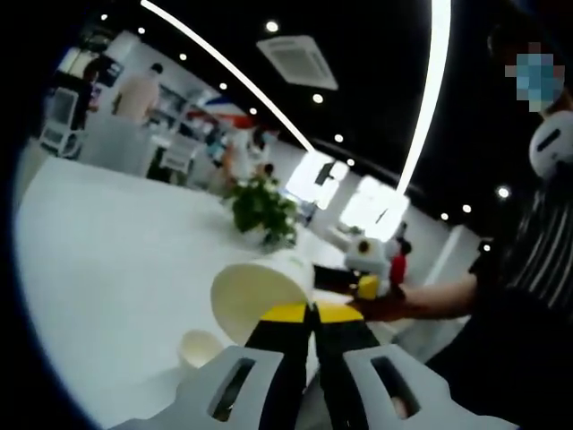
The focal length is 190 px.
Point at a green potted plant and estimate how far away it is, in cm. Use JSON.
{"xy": [260, 206], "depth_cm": 79.8}
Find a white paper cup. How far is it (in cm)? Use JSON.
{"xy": [247, 288], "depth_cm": 10.3}
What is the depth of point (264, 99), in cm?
353.9
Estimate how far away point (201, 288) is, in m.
0.44
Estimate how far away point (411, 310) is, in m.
0.30
